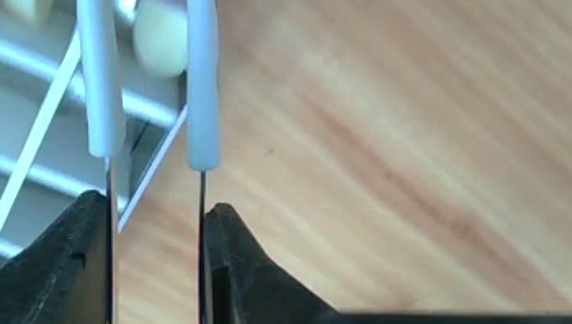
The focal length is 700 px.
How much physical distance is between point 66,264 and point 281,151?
0.233m

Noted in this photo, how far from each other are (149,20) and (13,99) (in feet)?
0.239

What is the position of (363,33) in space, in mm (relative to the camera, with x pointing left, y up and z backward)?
(-31, 54, -299)

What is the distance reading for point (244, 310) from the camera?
0.085 m

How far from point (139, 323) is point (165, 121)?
0.184 m

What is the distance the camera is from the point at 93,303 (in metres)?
0.123

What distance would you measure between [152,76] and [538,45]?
6.48 inches

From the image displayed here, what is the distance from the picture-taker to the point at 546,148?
13.65 inches

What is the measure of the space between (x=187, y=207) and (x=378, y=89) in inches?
4.29

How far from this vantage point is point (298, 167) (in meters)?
0.339

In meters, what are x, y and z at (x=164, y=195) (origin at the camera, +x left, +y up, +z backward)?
(0.060, -0.016, -0.341)

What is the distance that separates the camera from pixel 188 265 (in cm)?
37.2

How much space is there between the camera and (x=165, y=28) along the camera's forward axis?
0.258m

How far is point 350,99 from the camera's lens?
1.044ft

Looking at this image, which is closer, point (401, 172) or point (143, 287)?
point (401, 172)

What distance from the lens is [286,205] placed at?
13.88 inches

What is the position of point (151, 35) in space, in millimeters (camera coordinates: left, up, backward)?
(51, 48, -259)

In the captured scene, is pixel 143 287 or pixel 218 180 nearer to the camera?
pixel 218 180

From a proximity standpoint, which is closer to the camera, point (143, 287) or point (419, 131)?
point (419, 131)

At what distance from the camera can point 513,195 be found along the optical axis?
0.362 metres

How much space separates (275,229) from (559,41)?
0.156 metres
